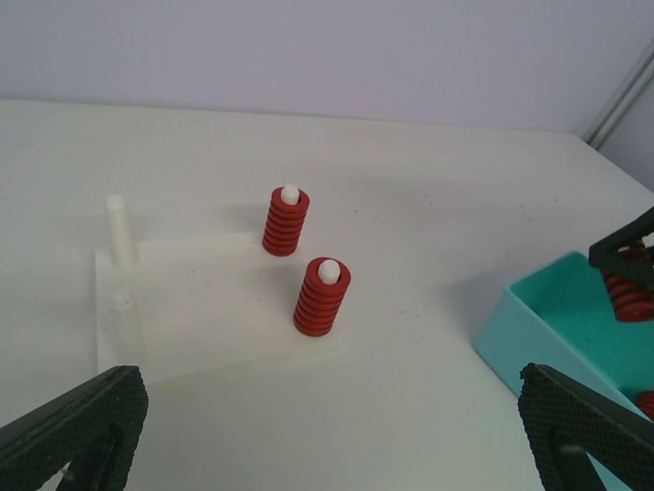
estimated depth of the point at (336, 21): 47.1 centimeters
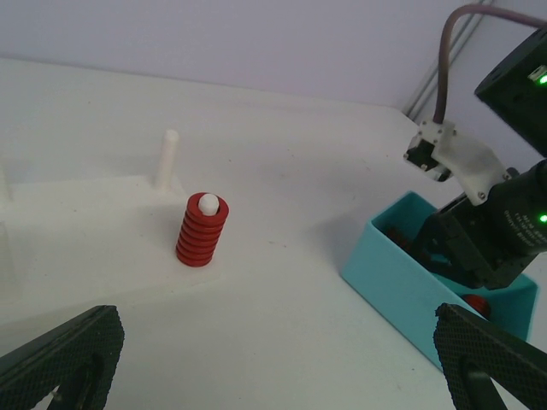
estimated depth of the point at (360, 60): 64.6 centimeters
